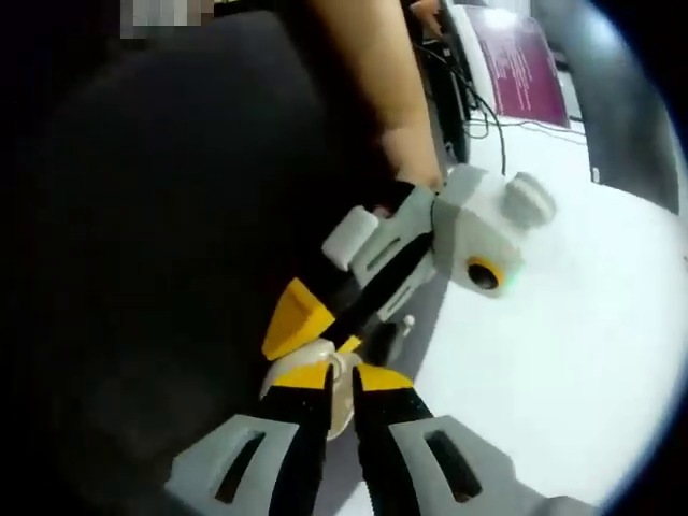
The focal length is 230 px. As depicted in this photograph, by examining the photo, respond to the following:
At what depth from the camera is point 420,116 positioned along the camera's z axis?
0.486ft

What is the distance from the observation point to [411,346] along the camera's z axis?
0.40 m

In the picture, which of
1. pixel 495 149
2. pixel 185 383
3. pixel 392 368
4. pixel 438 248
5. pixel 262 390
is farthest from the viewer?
pixel 495 149

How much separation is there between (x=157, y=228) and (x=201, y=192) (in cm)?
2.6

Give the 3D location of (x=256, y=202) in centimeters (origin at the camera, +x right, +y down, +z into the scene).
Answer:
(-4.5, -2.9, 10.9)

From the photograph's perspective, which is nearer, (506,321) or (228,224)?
(228,224)

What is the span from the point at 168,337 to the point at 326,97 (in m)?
0.18

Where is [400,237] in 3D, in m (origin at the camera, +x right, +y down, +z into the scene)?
(0.032, -0.013, 0.125)

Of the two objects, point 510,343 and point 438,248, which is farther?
point 510,343

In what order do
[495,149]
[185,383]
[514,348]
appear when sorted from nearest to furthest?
1. [185,383]
2. [514,348]
3. [495,149]

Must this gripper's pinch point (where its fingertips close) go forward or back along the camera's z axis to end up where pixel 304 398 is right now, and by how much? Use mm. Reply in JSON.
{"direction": "back", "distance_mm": 52}

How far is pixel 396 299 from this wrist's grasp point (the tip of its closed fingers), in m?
0.05

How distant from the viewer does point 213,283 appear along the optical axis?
9.4 cm

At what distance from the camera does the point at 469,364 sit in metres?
0.49

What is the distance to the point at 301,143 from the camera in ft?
0.42

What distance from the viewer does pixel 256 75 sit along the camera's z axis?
89 millimetres

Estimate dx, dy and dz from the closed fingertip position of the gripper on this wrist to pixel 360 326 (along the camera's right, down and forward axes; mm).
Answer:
(0, -11, 18)

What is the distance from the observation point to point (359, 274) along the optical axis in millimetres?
118

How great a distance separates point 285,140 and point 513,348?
673 millimetres

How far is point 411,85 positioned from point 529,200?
0.385 feet

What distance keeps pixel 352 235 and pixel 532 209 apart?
10.1 centimetres

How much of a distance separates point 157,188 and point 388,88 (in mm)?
157

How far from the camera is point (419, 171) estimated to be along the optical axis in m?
0.15

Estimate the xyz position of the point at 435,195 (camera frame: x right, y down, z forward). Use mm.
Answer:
(56, -39, 126)

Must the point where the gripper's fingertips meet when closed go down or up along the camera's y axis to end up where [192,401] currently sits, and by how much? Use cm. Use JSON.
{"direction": "down", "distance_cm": 1.9}

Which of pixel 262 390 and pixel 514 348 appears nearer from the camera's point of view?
pixel 262 390

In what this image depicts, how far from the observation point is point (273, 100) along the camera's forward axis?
0.337 ft
